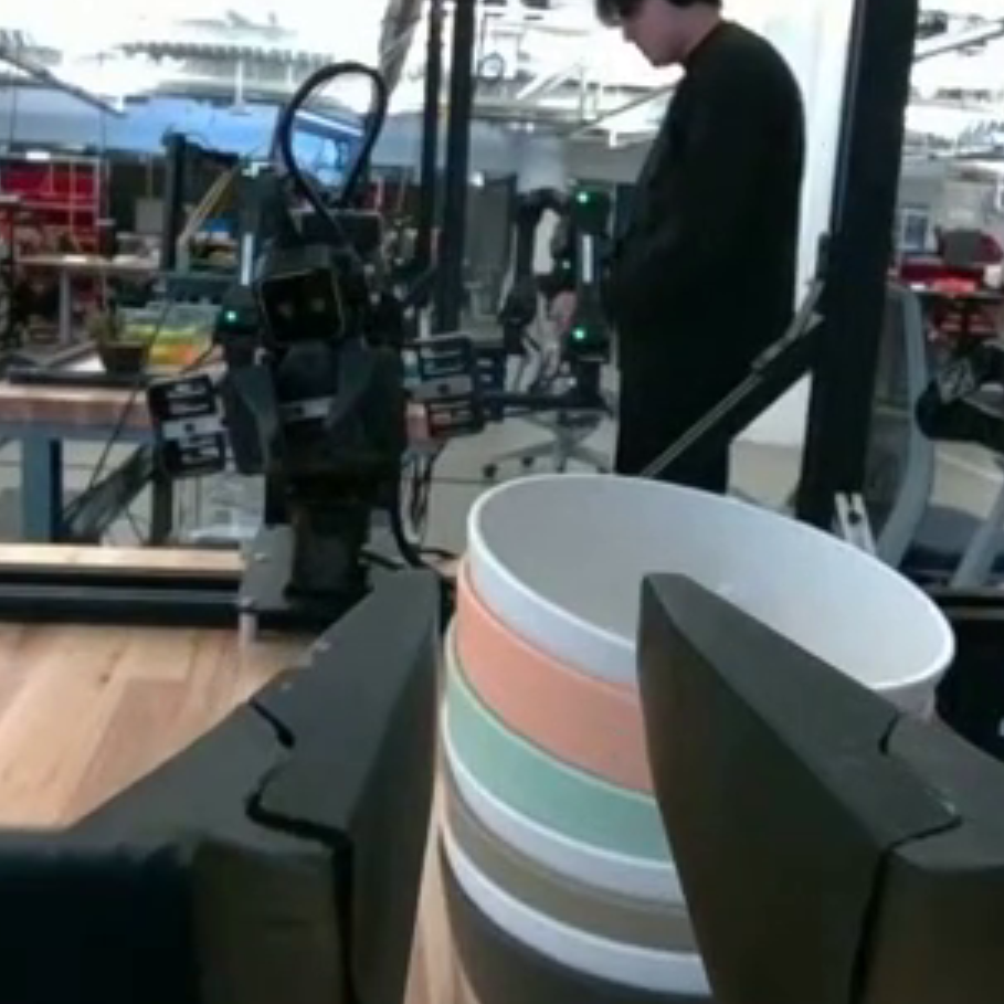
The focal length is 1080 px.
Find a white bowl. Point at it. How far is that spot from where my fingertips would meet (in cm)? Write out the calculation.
Where the fingertips would meet: at (557, 628), depth ≈ 11.0 cm
White bowl: at (571, 535), depth ≈ 39.2 cm
Ahead = object depth - fingertip depth = 39.2 - 11.0 = 28.2 cm
Right of the fingertips ≈ 3.1 cm
Down from the fingertips ≈ 1.5 cm
Distance = √(ahead² + right² + down²) = √(28.2² + 3.1² + 1.5²) = 28.4 cm
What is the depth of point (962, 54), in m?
5.12
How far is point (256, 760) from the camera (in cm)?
6.7
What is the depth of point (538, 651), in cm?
29.9
